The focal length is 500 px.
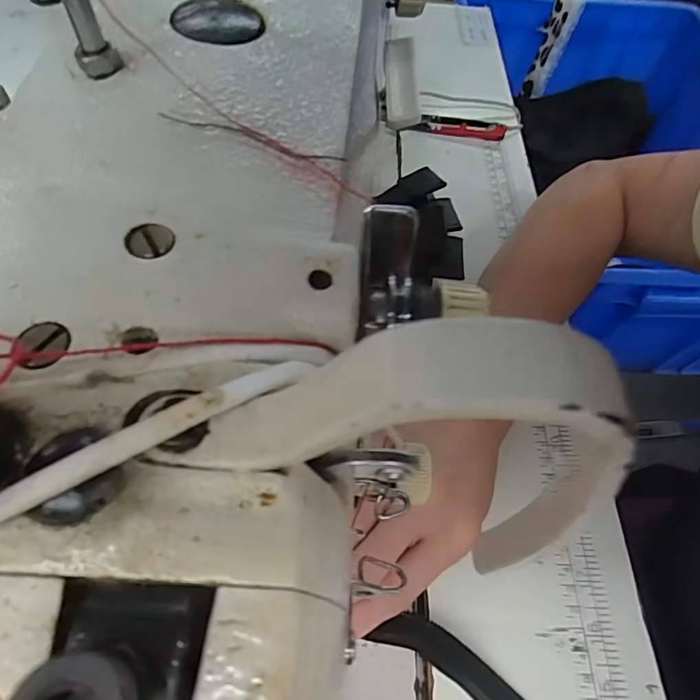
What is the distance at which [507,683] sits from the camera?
0.773 feet

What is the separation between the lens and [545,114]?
0.82m

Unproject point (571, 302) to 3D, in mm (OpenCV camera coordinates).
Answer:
(138, -29, 312)

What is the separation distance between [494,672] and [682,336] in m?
0.46

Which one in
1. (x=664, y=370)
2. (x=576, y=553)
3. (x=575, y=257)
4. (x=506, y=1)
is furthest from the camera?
(x=506, y=1)

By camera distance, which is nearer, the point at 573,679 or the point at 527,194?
the point at 573,679

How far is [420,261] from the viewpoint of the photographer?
32.7 cm

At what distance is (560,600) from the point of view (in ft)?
0.85

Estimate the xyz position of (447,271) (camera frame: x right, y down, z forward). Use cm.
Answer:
(6.4, -5.1, 32.8)

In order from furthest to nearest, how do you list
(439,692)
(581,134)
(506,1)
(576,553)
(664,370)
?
(581,134) → (506,1) → (664,370) → (576,553) → (439,692)

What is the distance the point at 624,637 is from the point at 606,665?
0.057 ft

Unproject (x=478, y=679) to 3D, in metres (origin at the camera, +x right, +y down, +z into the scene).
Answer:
(0.060, 0.154, 0.234)

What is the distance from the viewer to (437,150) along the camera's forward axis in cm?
43.5

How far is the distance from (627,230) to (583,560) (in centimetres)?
20.5

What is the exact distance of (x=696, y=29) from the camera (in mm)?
752

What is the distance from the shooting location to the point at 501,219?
398mm

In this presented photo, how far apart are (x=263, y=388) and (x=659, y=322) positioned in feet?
1.80

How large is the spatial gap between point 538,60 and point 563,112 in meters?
0.09

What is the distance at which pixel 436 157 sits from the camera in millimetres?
432

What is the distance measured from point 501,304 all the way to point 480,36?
1.326ft

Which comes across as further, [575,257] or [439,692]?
[575,257]

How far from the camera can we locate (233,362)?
7.0 cm

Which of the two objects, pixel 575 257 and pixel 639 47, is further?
pixel 639 47
